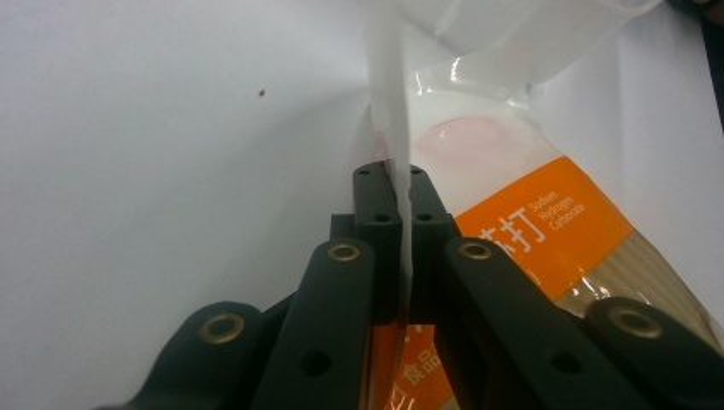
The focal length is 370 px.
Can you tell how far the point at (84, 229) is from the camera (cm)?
8.5
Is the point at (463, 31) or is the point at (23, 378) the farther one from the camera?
point at (463, 31)
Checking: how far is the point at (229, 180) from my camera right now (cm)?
10.3
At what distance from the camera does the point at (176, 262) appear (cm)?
8.9
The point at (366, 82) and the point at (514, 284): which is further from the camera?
point at (366, 82)
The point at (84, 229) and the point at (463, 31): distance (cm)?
16.6
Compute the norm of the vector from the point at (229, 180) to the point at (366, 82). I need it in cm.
6.7
